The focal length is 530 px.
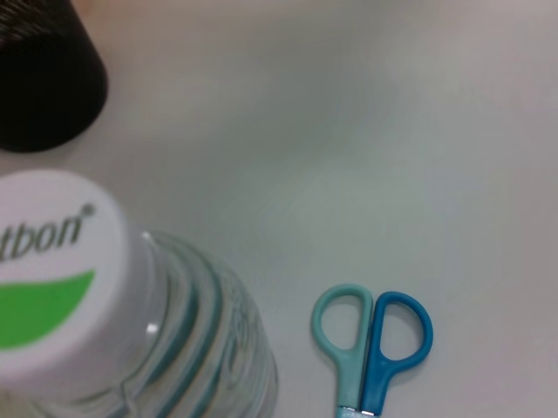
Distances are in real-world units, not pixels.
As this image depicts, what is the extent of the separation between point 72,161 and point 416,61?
0.659 feet

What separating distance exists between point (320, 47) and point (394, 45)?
43 mm

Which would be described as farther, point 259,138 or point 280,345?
point 259,138

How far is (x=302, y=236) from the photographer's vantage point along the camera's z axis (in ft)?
0.872

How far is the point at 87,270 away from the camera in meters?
0.076

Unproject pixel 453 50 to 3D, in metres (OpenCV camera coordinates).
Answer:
(0.104, -0.093, 0.308)

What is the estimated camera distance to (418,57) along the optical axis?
0.307m

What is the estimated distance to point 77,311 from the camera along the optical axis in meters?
0.074

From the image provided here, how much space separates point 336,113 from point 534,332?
14.7cm

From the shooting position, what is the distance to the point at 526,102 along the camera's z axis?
0.950ft

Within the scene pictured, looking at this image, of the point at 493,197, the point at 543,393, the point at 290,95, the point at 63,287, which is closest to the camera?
the point at 63,287

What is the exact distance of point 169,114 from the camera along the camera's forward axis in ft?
0.991

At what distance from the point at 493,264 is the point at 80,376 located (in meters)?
0.220

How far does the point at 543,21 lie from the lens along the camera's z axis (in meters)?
0.312

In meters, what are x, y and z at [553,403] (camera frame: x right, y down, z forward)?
(0.119, 0.082, 0.227)

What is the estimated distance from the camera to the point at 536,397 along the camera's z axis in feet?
0.750

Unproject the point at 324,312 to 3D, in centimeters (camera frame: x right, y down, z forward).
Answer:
(2.4, 4.8, 24.9)

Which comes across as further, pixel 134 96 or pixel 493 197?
pixel 134 96

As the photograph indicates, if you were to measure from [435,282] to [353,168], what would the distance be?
7.2cm

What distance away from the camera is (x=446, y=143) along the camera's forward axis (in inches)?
11.12

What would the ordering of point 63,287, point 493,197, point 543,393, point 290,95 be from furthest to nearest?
point 290,95 > point 493,197 > point 543,393 > point 63,287

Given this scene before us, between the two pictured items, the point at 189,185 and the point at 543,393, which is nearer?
the point at 543,393
